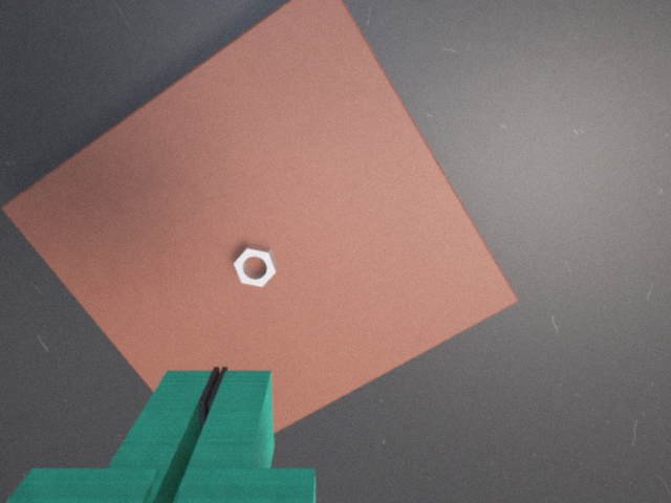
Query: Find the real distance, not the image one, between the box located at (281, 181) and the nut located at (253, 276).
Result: 4.4 cm
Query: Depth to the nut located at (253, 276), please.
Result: 24.6 cm
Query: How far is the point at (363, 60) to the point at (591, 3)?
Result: 10.6 cm
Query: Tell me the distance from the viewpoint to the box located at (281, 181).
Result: 23.8 cm
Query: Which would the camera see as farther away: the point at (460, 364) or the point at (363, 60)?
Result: the point at (460, 364)
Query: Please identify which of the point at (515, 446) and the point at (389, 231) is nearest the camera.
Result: the point at (389, 231)
